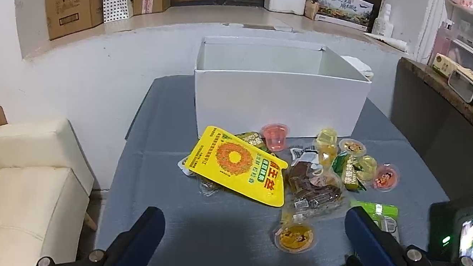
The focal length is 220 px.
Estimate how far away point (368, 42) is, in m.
0.634
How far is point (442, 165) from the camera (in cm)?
103.1
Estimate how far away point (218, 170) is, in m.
0.260
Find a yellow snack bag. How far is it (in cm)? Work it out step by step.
Location: (221, 157)
Endpoints: (196, 145), (283, 186)
Size in the image = sqrt((283 - 196)^2 + (186 - 145)^2) = 96 px
Actual size ≈ 12.5 cm
Distance from the camera = focal length * actual size / size in the image = 220 * 12.5 / 96 = 28.6 cm
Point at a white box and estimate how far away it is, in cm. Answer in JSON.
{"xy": [251, 83], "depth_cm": 29.8}
